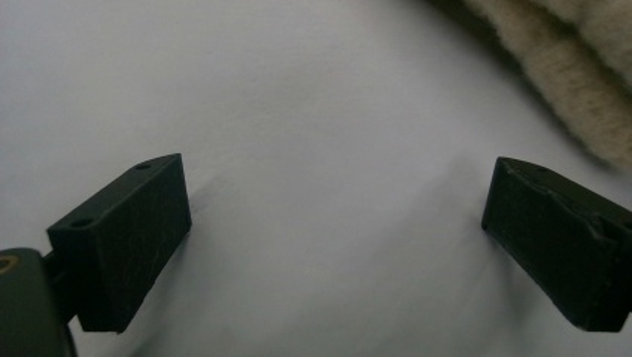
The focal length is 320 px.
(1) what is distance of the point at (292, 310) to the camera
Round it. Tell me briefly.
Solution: 0.09 m or so.
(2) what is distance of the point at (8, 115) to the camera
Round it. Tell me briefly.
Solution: 0.11 m or so.
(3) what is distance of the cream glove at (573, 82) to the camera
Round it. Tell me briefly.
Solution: 0.11 m or so.
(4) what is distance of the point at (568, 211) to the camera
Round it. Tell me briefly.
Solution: 0.06 m or so.
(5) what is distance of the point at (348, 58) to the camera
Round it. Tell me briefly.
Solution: 0.13 m or so.
